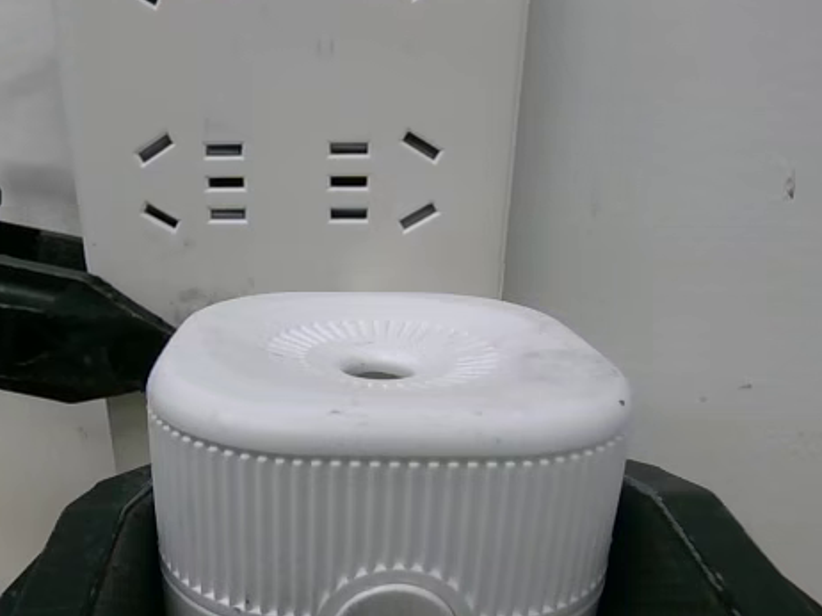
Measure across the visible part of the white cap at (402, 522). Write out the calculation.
Physical span ≈ 5.0 cm
Endpoints: (159, 522), (611, 522)
Apparent span = 611 − 159 = 452 px
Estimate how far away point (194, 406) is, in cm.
7.1
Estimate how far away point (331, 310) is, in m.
0.11
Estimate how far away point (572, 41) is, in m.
0.14
